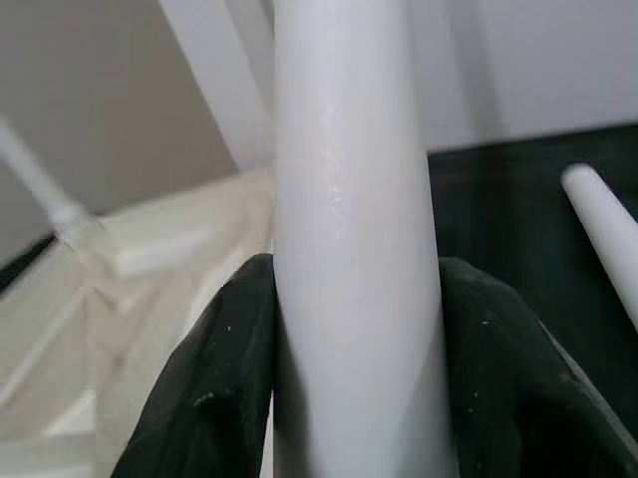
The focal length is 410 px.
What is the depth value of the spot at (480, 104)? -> 37.2 centimeters or so.
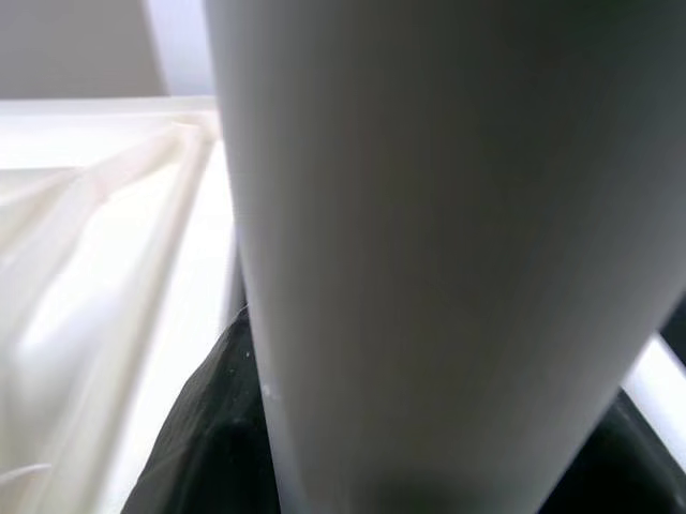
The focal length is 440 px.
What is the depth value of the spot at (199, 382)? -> 6.5 centimeters or so.
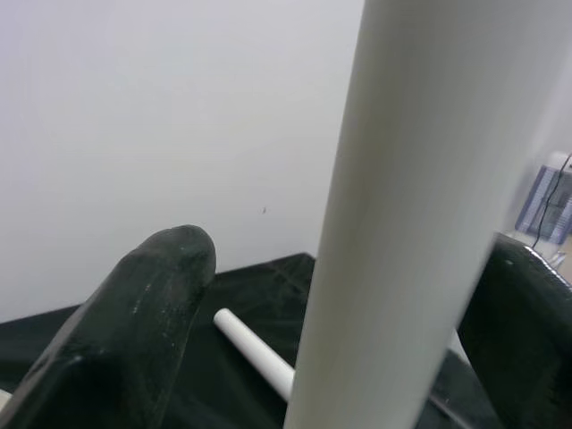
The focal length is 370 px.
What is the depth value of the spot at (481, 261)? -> 6.9 centimeters or so.
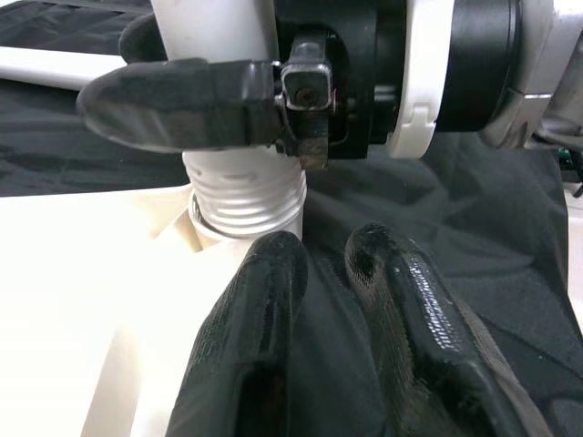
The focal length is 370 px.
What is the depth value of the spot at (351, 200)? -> 22.8 centimeters or so.
